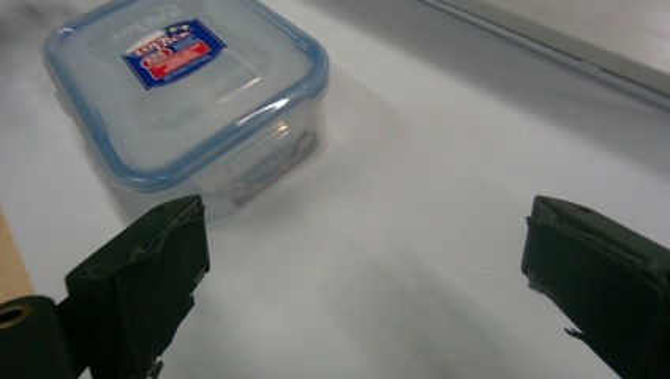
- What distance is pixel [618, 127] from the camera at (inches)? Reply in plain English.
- Pixel [618, 127] sits 6.5 in from the camera.
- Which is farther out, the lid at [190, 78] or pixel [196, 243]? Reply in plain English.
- Comparing pixel [196, 243] and the lid at [190, 78], the more distant object is the lid at [190, 78].
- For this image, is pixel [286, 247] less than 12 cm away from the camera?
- no
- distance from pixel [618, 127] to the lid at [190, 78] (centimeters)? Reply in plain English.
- The segment joining pixel [618, 127] and the lid at [190, 78] has a length of 19.8 cm.
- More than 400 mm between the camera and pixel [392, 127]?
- no
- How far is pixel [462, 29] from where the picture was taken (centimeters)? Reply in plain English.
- Pixel [462, 29] lies at roughly 21.3 cm from the camera.
